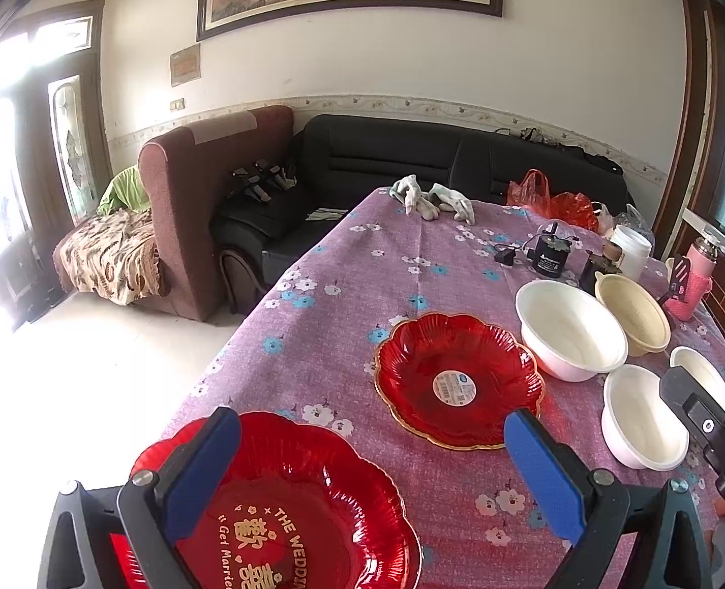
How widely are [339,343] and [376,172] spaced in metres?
1.341

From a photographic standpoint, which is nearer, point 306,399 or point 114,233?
point 306,399

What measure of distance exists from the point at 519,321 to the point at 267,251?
107.5 centimetres

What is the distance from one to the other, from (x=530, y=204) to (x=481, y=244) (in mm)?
745

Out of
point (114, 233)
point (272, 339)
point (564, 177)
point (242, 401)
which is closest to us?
point (242, 401)

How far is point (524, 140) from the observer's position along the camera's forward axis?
4.389 feet

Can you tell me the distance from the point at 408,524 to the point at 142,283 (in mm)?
1618

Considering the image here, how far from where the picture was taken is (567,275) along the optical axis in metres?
0.468

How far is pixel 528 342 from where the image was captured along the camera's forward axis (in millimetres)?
293

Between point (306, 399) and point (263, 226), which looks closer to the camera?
point (306, 399)

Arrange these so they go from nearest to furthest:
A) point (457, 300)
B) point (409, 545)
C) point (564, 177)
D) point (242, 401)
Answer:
point (409, 545), point (242, 401), point (457, 300), point (564, 177)

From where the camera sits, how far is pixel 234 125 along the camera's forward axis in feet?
3.944

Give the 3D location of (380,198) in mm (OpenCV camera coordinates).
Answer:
(38, -212, 669)

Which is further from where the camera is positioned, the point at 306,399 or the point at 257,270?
the point at 257,270

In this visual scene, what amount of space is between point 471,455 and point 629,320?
37.3 cm

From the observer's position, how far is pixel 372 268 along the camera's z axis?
17.61 inches

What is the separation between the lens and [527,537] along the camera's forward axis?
0.159 m

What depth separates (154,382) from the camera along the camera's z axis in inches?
44.11

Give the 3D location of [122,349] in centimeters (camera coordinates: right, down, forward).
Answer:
(-124.8, 25.7, 125.0)

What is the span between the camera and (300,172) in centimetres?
155.4

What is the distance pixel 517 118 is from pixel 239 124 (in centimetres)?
142.5

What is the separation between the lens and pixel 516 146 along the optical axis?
1.286 meters

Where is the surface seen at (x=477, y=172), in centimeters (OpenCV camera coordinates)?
(54.2, -59.3, 134.5)
